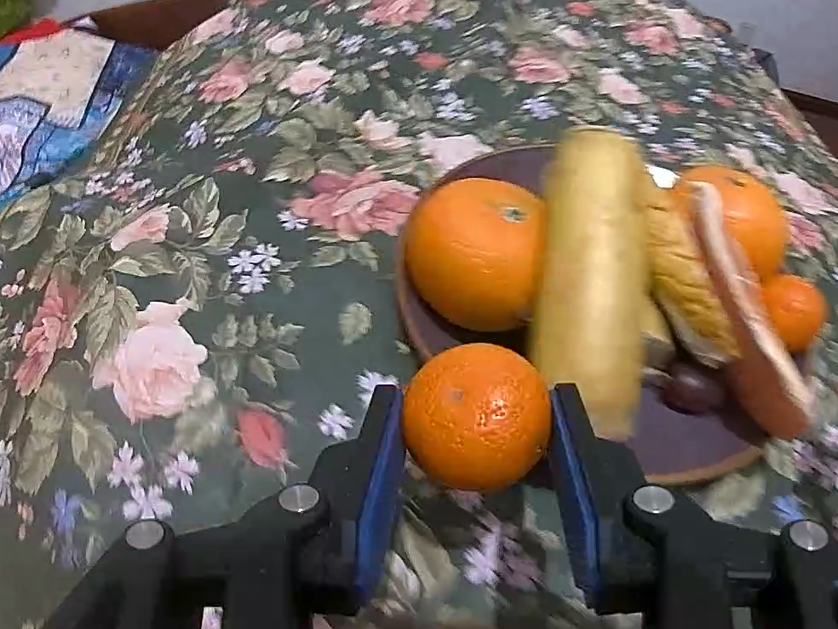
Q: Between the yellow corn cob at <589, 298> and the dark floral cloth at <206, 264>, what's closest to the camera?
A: The yellow corn cob
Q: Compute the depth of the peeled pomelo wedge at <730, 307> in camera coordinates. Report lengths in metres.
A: ~0.172 metres
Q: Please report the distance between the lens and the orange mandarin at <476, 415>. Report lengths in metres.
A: ~0.102 metres
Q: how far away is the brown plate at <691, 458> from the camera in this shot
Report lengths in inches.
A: ~6.6 inches
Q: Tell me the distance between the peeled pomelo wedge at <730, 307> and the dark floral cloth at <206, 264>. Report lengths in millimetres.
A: ~203 millimetres
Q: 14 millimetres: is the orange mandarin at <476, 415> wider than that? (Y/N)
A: Y
